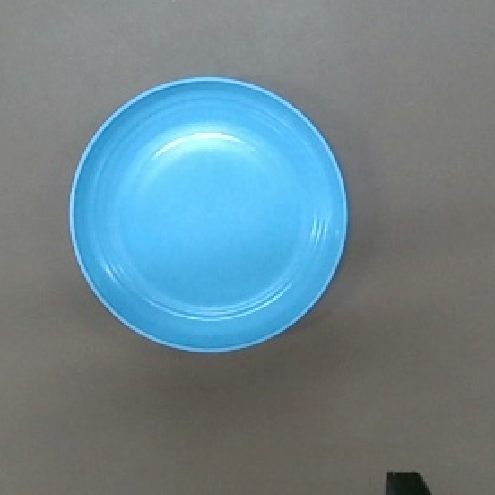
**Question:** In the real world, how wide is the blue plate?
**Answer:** Around 19.7 cm, I'd say.

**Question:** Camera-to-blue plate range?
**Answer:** Its depth is about 51.1 cm.

